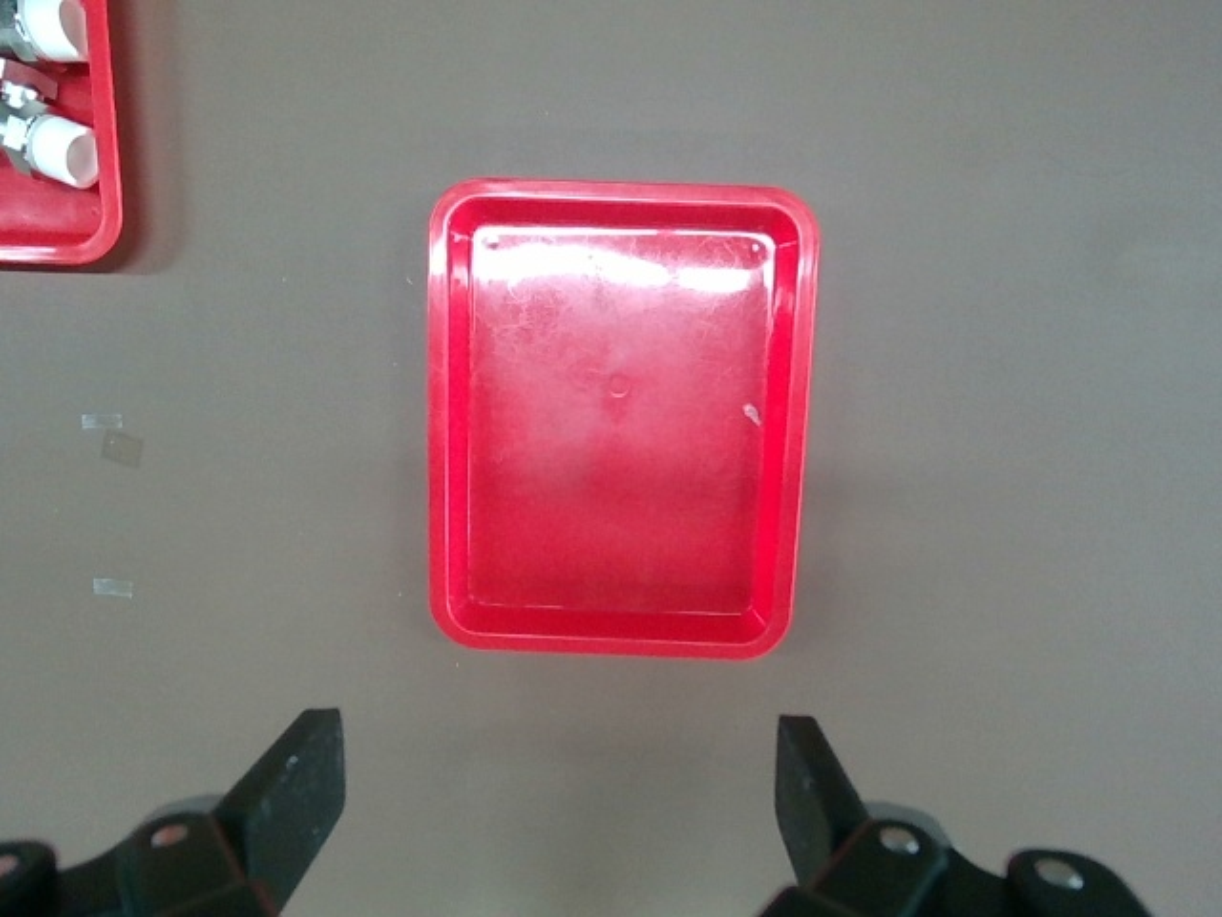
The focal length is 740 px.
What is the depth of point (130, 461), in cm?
56.3
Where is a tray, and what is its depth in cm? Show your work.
Position in the image: (621, 329)
Endpoints: (610, 652), (626, 184)
Size in the image = sqrt((626 - 610)^2 + (652 - 184)^2) = 468 px
True size: about 33.0 cm
Depth = focal length * true size / size in the image = 740 * 33.0 / 468 = 52.2 cm
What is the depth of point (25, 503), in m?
0.570
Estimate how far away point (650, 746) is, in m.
0.587
